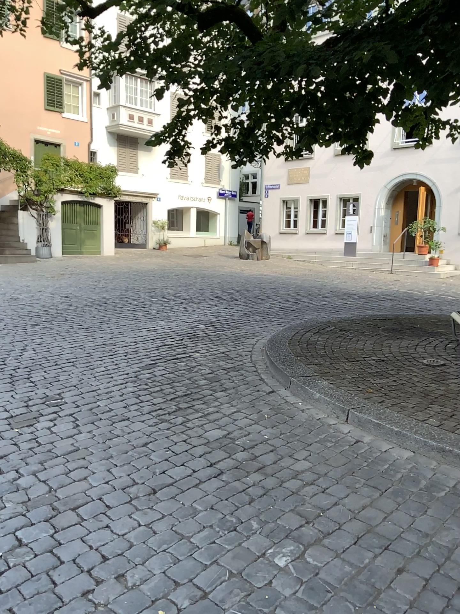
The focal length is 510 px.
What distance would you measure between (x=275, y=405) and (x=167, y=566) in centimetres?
207

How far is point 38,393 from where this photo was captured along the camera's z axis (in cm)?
429

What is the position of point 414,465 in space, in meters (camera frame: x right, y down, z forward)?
(1.10, 0.96, 3.06)

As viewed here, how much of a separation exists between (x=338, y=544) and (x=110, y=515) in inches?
43.7

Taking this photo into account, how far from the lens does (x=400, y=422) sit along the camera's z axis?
3.55 metres

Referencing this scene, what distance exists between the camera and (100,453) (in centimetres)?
320

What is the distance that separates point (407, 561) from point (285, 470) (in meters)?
0.93

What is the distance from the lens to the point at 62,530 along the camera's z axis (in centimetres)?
242

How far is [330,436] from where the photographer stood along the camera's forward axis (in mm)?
3492

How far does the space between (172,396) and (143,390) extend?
0.28 meters

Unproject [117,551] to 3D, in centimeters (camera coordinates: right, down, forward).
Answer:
(-50, 109, 226)

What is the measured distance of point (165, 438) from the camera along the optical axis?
11.3 feet

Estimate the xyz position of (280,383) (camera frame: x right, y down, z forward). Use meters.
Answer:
(0.44, 0.71, 4.57)

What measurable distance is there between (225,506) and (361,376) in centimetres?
231

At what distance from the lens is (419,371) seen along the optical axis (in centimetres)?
473

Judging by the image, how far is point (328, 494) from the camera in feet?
9.02

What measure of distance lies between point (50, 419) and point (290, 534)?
2.10m

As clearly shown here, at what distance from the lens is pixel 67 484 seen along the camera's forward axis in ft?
9.25
